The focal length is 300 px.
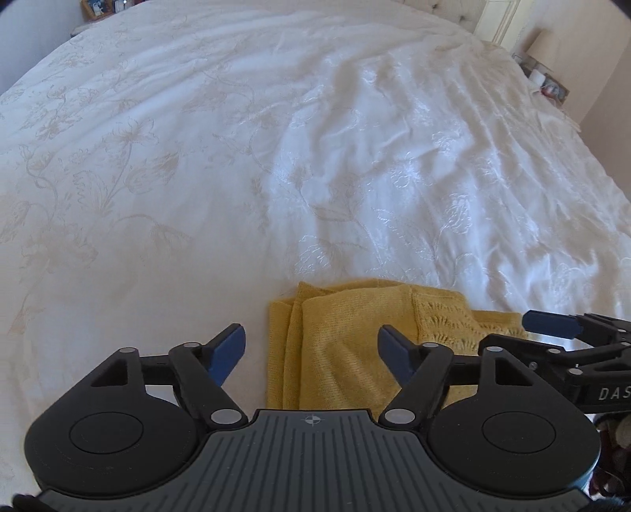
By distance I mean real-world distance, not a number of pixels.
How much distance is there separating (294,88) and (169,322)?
0.309 meters

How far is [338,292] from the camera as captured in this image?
19.3 centimetres

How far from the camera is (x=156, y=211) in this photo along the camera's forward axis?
0.200 m

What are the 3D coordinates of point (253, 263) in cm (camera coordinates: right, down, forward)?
(-3.9, 0.0, 19.5)

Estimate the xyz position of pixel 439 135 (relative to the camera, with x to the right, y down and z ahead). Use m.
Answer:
(0.166, -0.167, 0.331)

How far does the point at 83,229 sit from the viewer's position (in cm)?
18.0

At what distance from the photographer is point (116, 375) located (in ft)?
0.248

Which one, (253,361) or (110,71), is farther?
(110,71)

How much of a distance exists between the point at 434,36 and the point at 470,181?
794 millimetres

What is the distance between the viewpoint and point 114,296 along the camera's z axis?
165mm

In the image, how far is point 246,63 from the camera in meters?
0.347

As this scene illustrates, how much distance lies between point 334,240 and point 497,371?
6.01 inches

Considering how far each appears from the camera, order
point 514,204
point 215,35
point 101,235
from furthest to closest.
point 215,35
point 514,204
point 101,235

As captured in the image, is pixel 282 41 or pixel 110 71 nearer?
pixel 110 71

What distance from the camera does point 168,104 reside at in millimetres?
267

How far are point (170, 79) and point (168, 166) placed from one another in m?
0.184

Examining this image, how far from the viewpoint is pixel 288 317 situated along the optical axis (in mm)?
182

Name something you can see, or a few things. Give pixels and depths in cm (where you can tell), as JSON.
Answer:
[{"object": "folded mustard-yellow knit garment", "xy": [339, 339]}, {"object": "white bedspread", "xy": [276, 158], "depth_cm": 24.9}]
